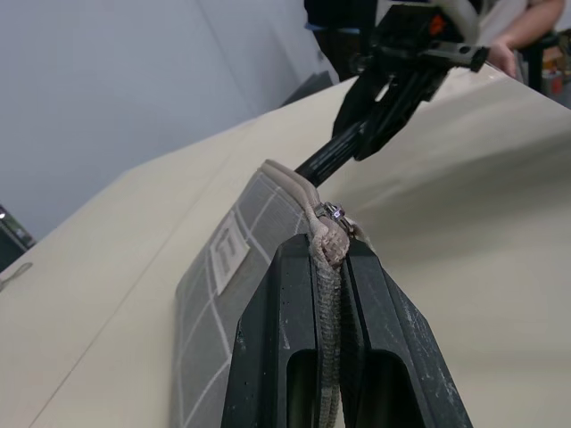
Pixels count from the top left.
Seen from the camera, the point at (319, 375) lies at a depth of 6 centimetres.
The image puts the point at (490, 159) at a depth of 25 centimetres.
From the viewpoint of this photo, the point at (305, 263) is 8 centimetres away.
